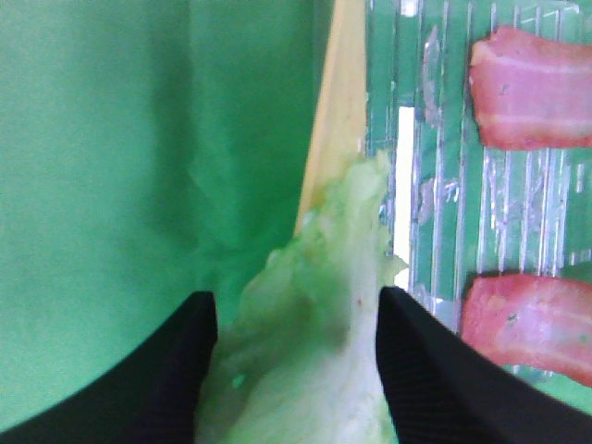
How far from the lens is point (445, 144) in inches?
7.63

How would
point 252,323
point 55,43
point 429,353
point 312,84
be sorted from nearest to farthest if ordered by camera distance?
1. point 429,353
2. point 252,323
3. point 55,43
4. point 312,84

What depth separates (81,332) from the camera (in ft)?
0.549

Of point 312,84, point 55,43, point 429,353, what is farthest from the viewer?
point 312,84

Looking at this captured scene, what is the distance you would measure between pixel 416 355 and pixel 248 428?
4.4cm

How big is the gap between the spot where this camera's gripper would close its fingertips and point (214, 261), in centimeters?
6.4

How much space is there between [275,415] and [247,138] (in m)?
0.100

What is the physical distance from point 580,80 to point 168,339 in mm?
192

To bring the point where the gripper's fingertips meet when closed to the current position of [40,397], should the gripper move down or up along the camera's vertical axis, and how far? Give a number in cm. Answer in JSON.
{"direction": "down", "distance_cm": 3.9}

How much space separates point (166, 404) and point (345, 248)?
0.057 metres

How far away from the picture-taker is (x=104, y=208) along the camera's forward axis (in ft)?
0.539

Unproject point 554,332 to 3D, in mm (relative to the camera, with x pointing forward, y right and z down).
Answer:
(207, 117, 59)

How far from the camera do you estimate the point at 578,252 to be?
21.7 centimetres

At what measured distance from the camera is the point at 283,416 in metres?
0.111

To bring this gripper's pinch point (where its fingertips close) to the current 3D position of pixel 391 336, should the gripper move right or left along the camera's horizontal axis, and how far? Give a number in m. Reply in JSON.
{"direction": "right", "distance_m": 0.023}

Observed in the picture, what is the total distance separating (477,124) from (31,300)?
186 millimetres

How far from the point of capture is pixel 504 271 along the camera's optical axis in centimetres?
20.8

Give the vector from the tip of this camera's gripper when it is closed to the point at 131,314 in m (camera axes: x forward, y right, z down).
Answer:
(0.050, -0.060, 0.010)

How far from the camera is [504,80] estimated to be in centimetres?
19.2

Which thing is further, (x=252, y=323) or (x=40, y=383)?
(x=40, y=383)

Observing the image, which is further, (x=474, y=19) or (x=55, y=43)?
(x=474, y=19)

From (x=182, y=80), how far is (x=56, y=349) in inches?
4.22

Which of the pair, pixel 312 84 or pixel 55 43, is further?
pixel 312 84

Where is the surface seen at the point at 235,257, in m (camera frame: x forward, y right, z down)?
(0.178, -0.023, 0.022)

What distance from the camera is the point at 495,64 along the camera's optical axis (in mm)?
190

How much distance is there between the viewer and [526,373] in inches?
8.57

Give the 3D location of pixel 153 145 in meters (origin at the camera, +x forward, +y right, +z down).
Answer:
(0.166, -0.051, -0.020)
